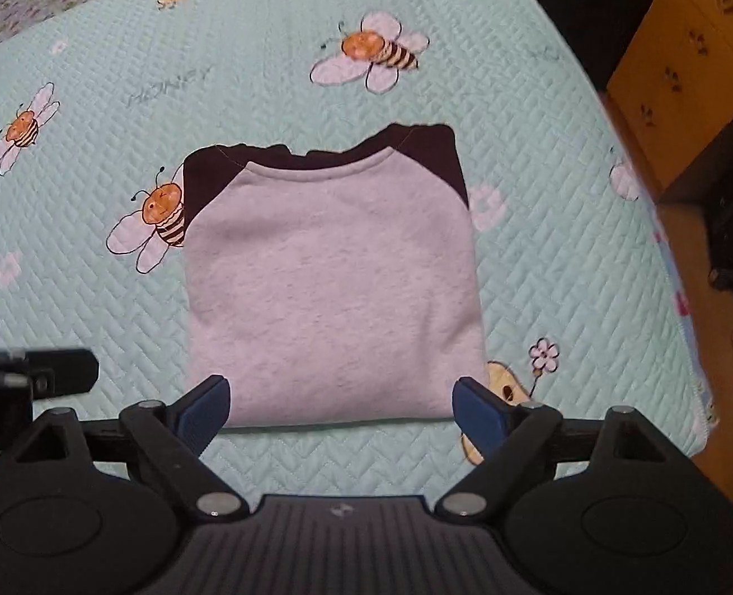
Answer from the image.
the pale green quilted cover at (63, 188) distance from lens ... 41 centimeters
dist the pale green quilted cover at (63, 188) to pixel (504, 287) ... 53 centimeters
distance camera to pixel (229, 48) ... 49 centimeters
distance from camera to pixel (27, 218) ... 40 centimeters
